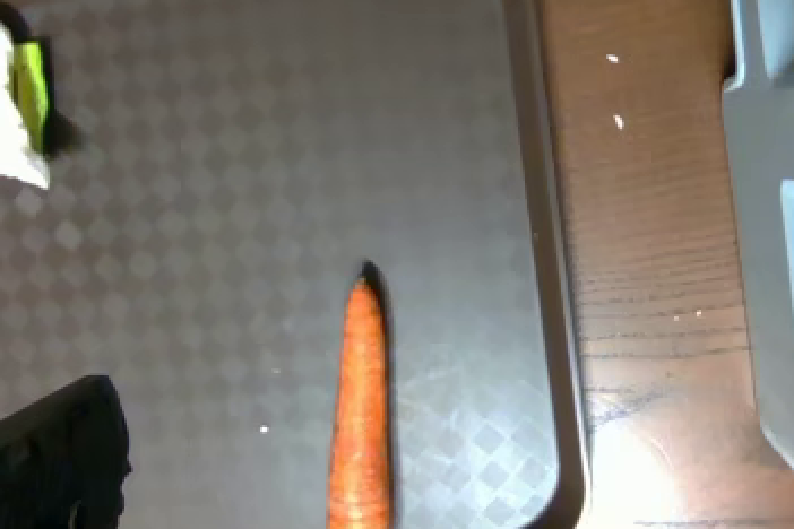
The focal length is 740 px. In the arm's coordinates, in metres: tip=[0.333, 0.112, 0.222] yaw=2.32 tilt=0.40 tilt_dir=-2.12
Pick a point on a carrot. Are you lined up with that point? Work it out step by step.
Carrot: pixel (358, 525)
Where the gripper would land: (523, 224)
Error right in the picture ~ -0.069 m
Error up in the picture ~ -0.128 m
Picture right, in the arm's axes = (cos(yaw), sin(yaw)) = (cos(2.32), sin(2.32)) = (-0.681, 0.732)
Picture up, in the arm's axes = (-sin(yaw), cos(yaw)) = (-0.732, -0.681)
Move = error right * picture right + error up * picture up = -0.069 * (-0.681, 0.732) + (-0.128) * (-0.732, -0.681) = (0.141, 0.037) m
Goal = tip + move = (0.333, 0.112) + (0.141, 0.037) = (0.474, 0.149) m
Distance to move = sqrt(0.141**2 + 0.037**2) = 0.146 m
Lined up (within 0.02 m)? 0.146 >= 0.02, so no
